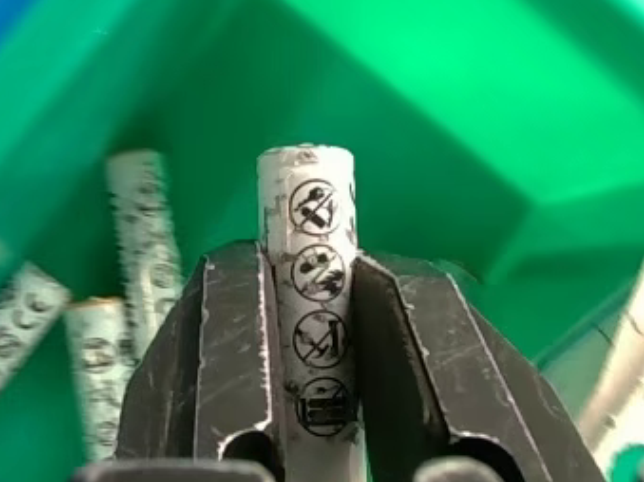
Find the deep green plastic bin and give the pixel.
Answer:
(454,44)

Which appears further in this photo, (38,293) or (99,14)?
(38,293)

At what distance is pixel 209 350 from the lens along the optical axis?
7.1 cm

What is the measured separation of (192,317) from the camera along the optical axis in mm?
78

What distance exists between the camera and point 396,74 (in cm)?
18.2

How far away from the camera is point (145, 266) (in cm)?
16.2

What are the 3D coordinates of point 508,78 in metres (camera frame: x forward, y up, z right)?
(0.156, 0.033, 0.038)

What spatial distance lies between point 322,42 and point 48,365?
0.100m

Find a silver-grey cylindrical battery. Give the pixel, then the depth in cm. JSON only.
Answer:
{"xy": [304, 296], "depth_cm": 9.8}

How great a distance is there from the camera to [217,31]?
178 mm

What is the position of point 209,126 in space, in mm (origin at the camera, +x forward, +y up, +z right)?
(178, 27, -27)

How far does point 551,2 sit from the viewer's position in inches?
5.05

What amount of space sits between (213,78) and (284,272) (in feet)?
0.309

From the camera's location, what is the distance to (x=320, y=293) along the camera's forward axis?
3.87 inches

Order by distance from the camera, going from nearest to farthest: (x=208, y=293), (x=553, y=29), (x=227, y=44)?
(x=208, y=293)
(x=553, y=29)
(x=227, y=44)

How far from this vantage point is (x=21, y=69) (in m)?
0.103

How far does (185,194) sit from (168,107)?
0.83 inches

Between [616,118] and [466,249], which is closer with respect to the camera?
[616,118]

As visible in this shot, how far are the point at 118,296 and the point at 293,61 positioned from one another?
0.071 m
